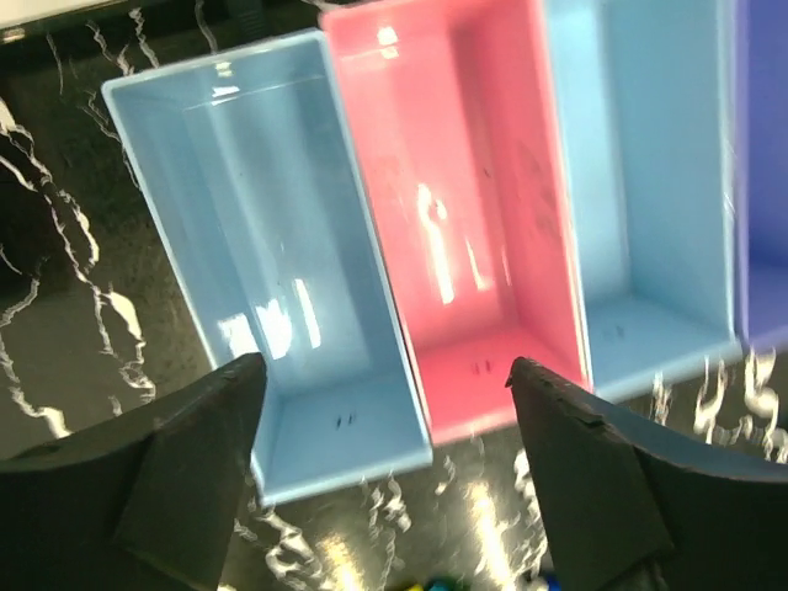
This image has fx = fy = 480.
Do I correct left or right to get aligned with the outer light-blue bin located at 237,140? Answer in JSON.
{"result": "left"}
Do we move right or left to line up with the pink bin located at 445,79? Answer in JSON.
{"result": "right"}
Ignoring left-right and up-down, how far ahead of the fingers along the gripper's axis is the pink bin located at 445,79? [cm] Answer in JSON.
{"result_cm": 14.8}
